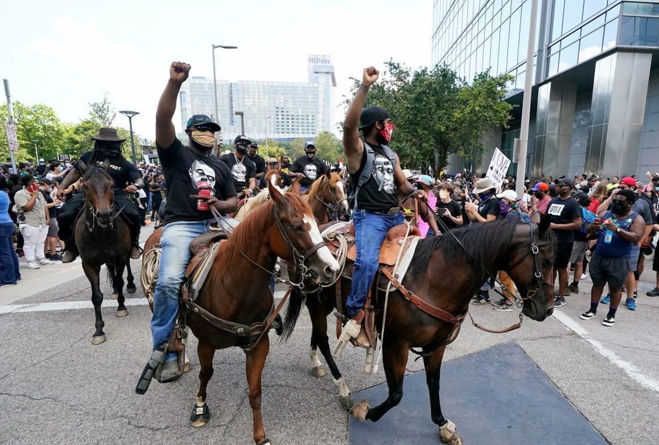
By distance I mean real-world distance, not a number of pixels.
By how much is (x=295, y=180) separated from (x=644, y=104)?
1945 cm

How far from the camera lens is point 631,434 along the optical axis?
10.3 feet

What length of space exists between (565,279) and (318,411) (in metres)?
5.39

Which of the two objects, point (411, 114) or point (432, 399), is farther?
point (411, 114)

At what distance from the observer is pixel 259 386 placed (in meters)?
2.90

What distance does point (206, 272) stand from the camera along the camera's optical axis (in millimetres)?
2879

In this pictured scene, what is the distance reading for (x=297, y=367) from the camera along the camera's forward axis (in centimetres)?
420

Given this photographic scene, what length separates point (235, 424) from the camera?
324 centimetres

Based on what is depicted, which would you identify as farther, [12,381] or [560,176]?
[560,176]

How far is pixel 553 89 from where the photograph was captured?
19.8 meters

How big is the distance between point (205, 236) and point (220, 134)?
53.5 feet

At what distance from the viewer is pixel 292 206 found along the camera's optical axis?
7.63 ft

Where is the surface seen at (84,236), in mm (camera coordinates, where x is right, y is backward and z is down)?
(-3601, -5039, 206)

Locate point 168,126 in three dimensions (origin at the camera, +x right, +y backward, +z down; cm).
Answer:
(-125, -267, -75)

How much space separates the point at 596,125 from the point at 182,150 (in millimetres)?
19409

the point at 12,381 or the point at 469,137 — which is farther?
the point at 469,137

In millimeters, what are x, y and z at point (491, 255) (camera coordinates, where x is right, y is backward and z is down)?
(1246, -2663, 255)

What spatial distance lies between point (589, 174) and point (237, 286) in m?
19.3

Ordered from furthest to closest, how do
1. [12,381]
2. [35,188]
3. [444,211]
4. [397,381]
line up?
1. [35,188]
2. [444,211]
3. [12,381]
4. [397,381]

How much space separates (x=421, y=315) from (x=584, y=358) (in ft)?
10.2

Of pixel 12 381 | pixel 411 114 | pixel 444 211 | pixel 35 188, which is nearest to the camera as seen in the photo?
pixel 12 381

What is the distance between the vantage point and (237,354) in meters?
4.46

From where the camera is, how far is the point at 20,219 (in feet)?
26.4
